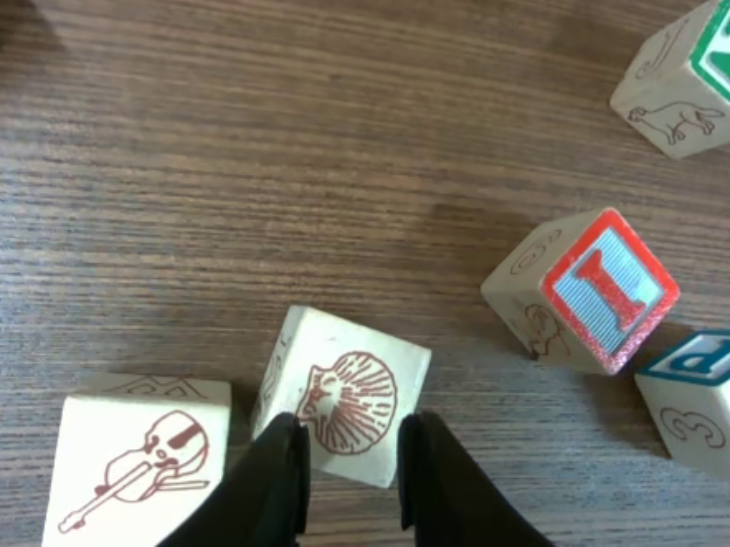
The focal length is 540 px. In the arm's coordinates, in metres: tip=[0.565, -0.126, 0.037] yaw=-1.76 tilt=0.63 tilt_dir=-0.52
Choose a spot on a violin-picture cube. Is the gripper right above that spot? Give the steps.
Violin-picture cube: at (147, 455)
Spot straight below the gripper: (340, 425)
Error right in the image ≈ -0.038 m
Error up in the image ≈ -0.005 m
Image right, in the arm's axes = (cos(yaw), sin(yaw)) = (cos(-1.76), sin(-1.76)) = (-0.188, -0.982)
Image up, in the arm's axes = (-sin(yaw), cos(yaw)) = (0.982, -0.188)
Move = error right * image right + error up * image up = -0.038 * (-0.188, -0.982) + (-0.005) * (0.982, -0.188) = (0.002, 0.038) m
New position = tip + move = (0.565, -0.126) + (0.002, 0.038) = (0.567, -0.088) m
Distance to move = sqrt(0.002^2 + 0.038^2) = 0.038 m
Lined up (within 0.02 m)? 0.038 >= 0.02, so no
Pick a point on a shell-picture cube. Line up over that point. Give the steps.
Shell-picture cube: at (347, 397)
Spot straight below the gripper: (340, 425)
Error right in the image ≈ 0.002 m
Error up in the image ≈ 0.005 m
Image right, in the arm's axes = (cos(yaw), sin(yaw)) = (cos(-1.76), sin(-1.76)) = (-0.188, -0.982)
Image up, in the arm's axes = (-sin(yaw), cos(yaw)) = (0.982, -0.188)
Move = error right * image right + error up * image up = 0.002 * (-0.188, -0.982) + 0.005 * (0.982, -0.188) = (0.005, -0.003) m
New position = tip + move = (0.565, -0.126) + (0.005, -0.003) = (0.570, -0.129) m
Distance to move = sqrt(0.005^2 + (-0.003)^2) = 0.006 m
Lined up already (within 0.02 m)? 0.006 < 0.02, so yes
